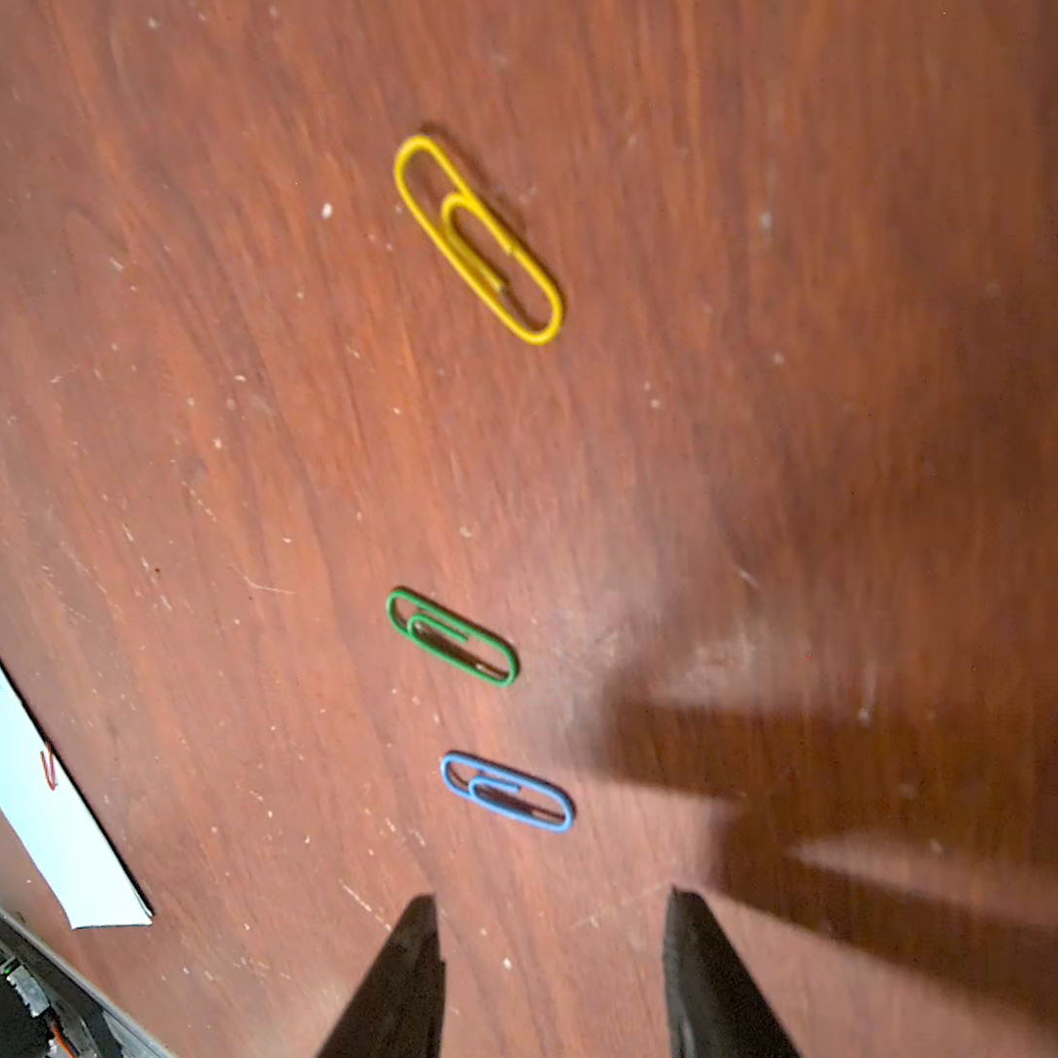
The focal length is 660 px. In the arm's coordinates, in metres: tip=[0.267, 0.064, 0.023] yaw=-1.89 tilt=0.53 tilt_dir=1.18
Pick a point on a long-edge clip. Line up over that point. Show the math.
Long-edge clip: pixel (485, 279)
Spot straight below the gripper: (615, 852)
Offset right in the picture ≈ -0.020 m
Offset up in the picture ≈ 0.081 m
Picture right, in the arm's axes = (cos(yaw), sin(yaw)) = (cos(-1.89), sin(-1.89)) = (-0.314, -0.949)
Picture up, in the arm's axes = (-sin(yaw), cos(yaw)) = (0.949, -0.314)
Move = offset right × picture right + offset up × picture up = -0.020 × (-0.314, -0.949) + 0.081 × (0.949, -0.314) = (0.083, -0.006) m
Goal = tip + move = (0.267, 0.064) + (0.083, -0.006) = (0.350, 0.058) m
Length of the move = √(0.083² + (-0.006)²) = 0.083 m
Lined up before the move (within 0.02 m)? 0.083 ≥ 0.02, so no
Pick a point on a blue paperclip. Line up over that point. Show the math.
Blue paperclip: pixel (498, 784)
Spot straight below the gripper: (615, 852)
Offset right in the picture ≈ -0.022 m
Offset up in the picture ≈ 0.003 m
Picture right, in the arm's axes = (cos(yaw), sin(yaw)) = (cos(-1.89), sin(-1.89)) = (-0.314, -0.949)
Picture up, in the arm's axes = (-sin(yaw), cos(yaw)) = (0.949, -0.314)
Move = offset right × picture right + offset up × picture up = -0.022 × (-0.314, -0.949) + 0.003 × (0.949, -0.314) = (0.010, 0.020) m
Goal = tip + move = (0.267, 0.064) + (0.010, 0.020) = (0.277, 0.084) m
Length of the move = √(0.010² + 0.020²) = 0.022 m
Lined up before the move (within 0.02 m)? 0.022 ≥ 0.02, so no
